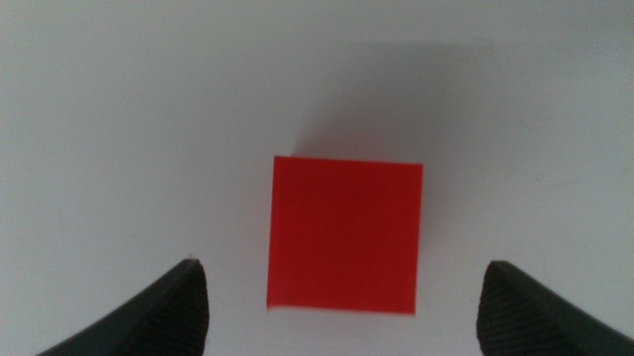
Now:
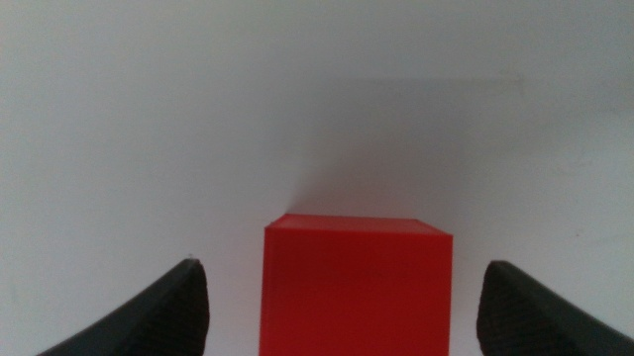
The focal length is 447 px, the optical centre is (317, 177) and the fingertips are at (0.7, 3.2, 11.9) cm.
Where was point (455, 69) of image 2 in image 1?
[436, 35]
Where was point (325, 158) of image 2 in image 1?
[324, 110]
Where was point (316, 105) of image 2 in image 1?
[317, 65]
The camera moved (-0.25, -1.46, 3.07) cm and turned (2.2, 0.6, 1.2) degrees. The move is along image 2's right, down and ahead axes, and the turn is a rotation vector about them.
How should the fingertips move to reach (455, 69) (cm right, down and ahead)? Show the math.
Same point in image 1: (436, 35)
Lens distortion: small
Without the rotation = (436, 35) rotated by (-2.2, -0.6, -1.2) degrees = (427, 52)
Parallax in x = 427 − 455 = -28 px
Pixels from centre = 427 − 317 = 110 px
Depth = (focal length × move right − pixels from centre × move ahead) / parallax = (447 × (-0.25) − 110 × 3.07) / (-28) = (-111.75 − 337.7) / (-28) = -449.45 / (-28) = 16.1 cm
Right of the camera = (x − centre x) × depth / focal length = (455 − 317) × 16.1 / 447 = 5.0 cm
Down from the camera = (y − centre y) × depth / focal length = (69 − 177) × 16.1 / 447 = -3.9 cm
From the fingertips = (right, down, depth) − fingertips = (5.0, -3.9, 16.1) − (0.7, 3.2, 11.9) = (4.3, -7.1, 4.2) cm
Between the fingers? no
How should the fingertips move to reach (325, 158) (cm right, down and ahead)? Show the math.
Same point in image 1: (324, 110)
Lens distortion: small
Without the rotation = (324, 110) rotated by (-2.2, -0.6, -1.2) degrees = (318, 127)
Parallax in y = 127 − 158 = -31 px
Pixels from centre = 127 − 177 = -50 px
Depth = (focal length × move down − pixels from centre × move ahead) / parallax = (447 × (-1.46) − (-50) × 3.07) / (-31) = (-652.62 − (-153.5)) / (-31) = -499.12 / (-31) = 16.1 cm
Right of the camera = (x − centre x) × depth / focal length = (325 − 317) × 16.1 / 447 = 0.3 cm
Down from the camera = (y − centre y) × depth / focal length = (158 − 177) × 16.1 / 447 = -0.7 cm
From the fingertips = (right, down, depth) − fingertips = (0.3, -0.7, 16.1) − (0.7, 3.2, 11.9) = (-0.4, -3.9, 4.2) cm
Between the fingers? no
